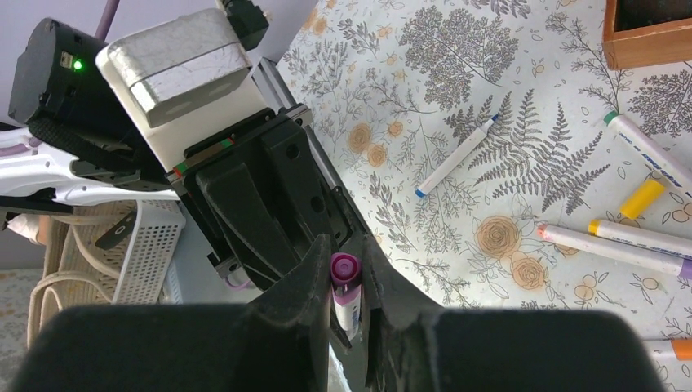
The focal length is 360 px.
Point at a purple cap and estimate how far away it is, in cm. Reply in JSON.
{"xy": [344, 261], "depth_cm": 12.6}
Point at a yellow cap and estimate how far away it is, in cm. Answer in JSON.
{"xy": [652, 188], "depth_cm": 25.3}
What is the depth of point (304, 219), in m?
0.185
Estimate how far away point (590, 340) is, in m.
0.032
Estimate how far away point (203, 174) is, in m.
0.157
